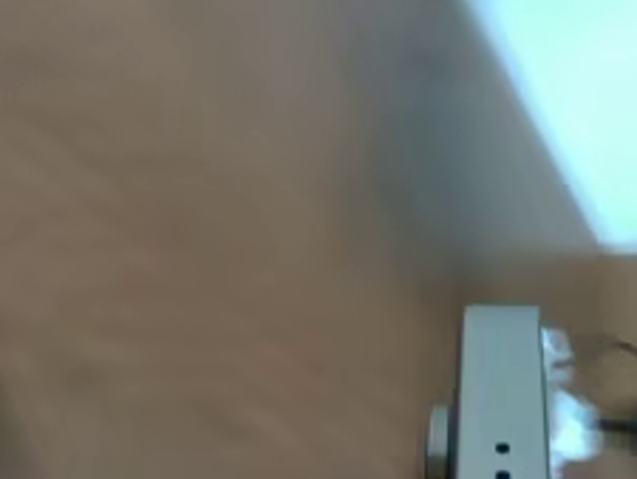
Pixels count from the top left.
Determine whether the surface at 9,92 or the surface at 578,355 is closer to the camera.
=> the surface at 9,92
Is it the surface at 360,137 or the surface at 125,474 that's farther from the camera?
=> the surface at 360,137
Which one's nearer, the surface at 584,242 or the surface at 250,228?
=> the surface at 250,228
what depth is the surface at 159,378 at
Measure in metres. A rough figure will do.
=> 0.35 metres
